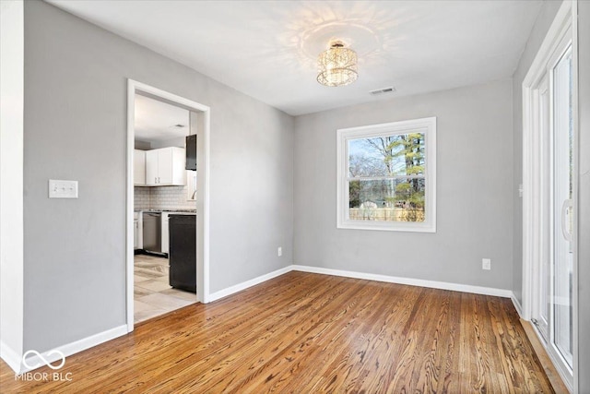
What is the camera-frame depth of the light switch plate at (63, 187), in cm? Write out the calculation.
Opposite edges: (48, 189), (78, 189)
Actual size across the view ≈ 21.0 cm
Size in pixels = 78 - 48 = 30 px
Focal length ≈ 310 px
Distance from the camera = focal length * actual size / size in pixels = 310 * 21.0 / 30 = 217.0 cm
